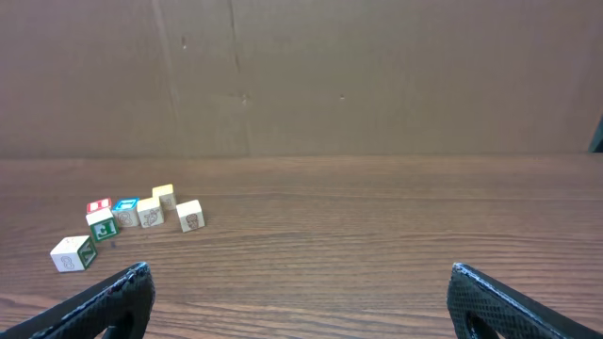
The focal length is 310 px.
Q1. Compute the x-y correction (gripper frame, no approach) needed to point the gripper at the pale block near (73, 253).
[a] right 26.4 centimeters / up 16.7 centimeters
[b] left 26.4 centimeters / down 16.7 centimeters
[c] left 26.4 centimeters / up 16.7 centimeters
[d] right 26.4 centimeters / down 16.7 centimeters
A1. [b]

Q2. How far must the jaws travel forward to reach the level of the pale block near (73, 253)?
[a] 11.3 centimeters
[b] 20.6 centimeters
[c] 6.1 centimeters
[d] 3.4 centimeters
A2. [b]

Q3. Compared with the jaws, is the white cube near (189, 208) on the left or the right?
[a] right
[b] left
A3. [b]

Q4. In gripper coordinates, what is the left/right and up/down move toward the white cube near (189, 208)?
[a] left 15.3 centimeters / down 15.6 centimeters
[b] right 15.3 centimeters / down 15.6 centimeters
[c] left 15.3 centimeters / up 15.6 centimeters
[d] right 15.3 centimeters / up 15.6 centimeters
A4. [a]

